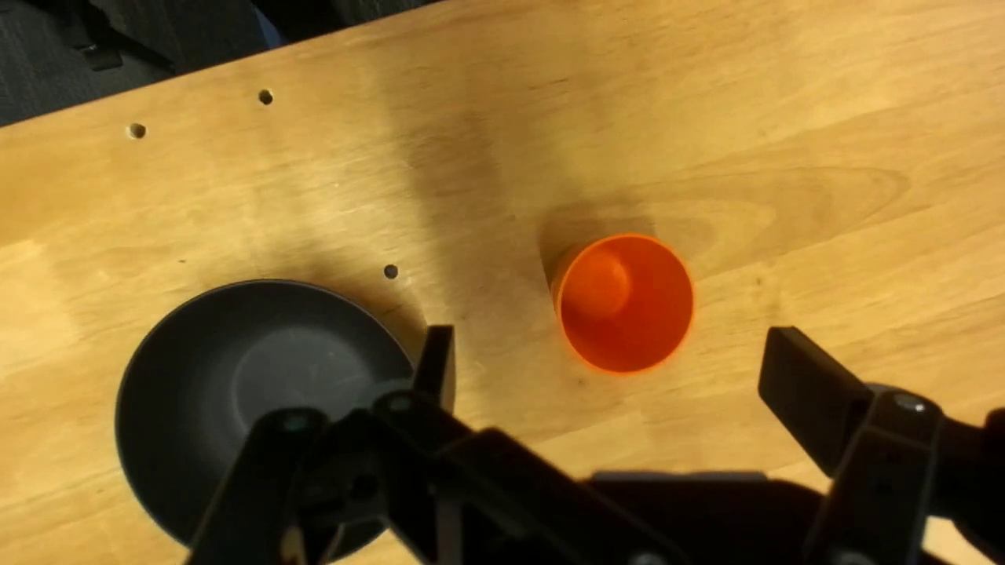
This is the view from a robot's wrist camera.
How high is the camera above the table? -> 38.3 cm
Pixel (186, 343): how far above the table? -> 4.0 cm
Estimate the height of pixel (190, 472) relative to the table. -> 3.0 cm
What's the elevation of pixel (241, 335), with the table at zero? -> 1.5 cm
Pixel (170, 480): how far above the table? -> 4.2 cm
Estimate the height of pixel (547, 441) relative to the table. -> 0.0 cm
